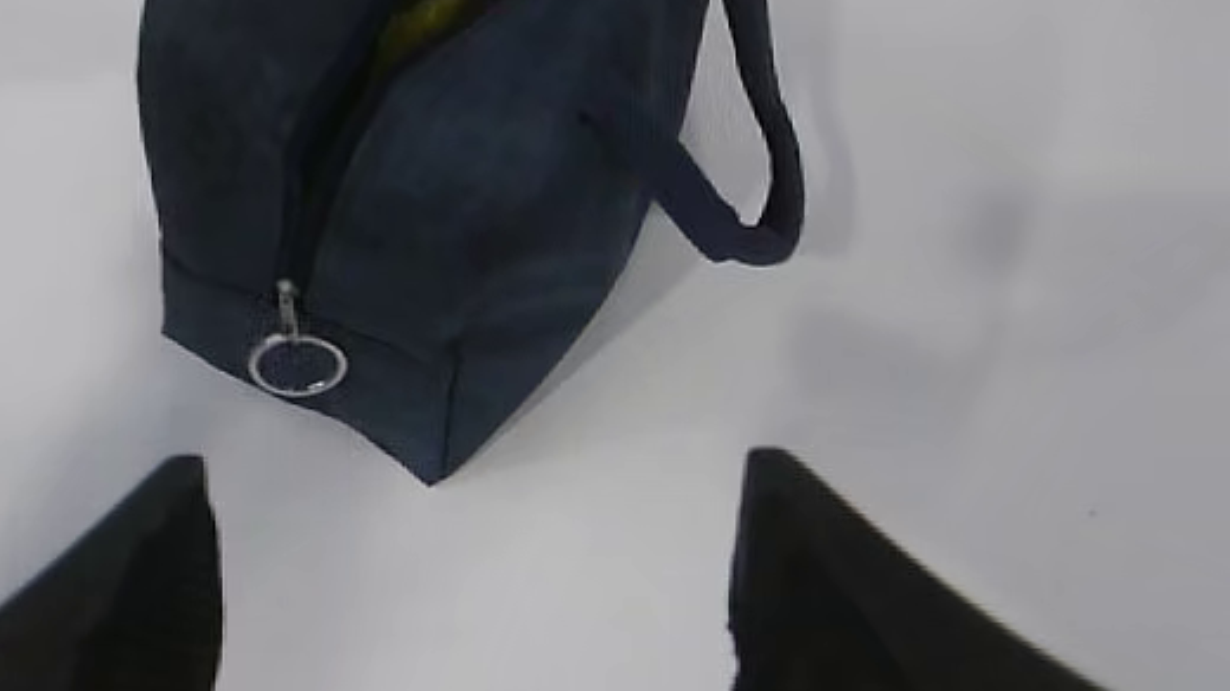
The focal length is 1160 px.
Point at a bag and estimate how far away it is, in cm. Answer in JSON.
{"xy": [422, 17], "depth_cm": 31.7}
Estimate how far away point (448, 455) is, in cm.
41.0
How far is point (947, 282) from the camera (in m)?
0.44
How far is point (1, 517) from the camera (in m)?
0.45
